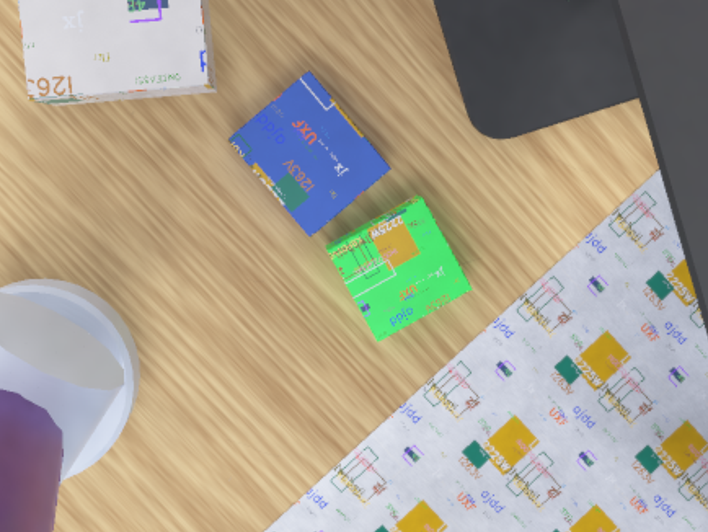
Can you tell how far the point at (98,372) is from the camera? The depth of the point at (98,372) is 49.9 cm.
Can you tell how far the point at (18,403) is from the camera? The depth of the point at (18,403) is 44.1 cm.
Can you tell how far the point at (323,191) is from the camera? The depth of the point at (323,191) is 58.1 cm.
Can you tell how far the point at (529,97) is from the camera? The depth of the point at (529,97) is 59.6 cm.
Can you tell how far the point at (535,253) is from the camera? The depth of the point at (535,253) is 62.3 cm.
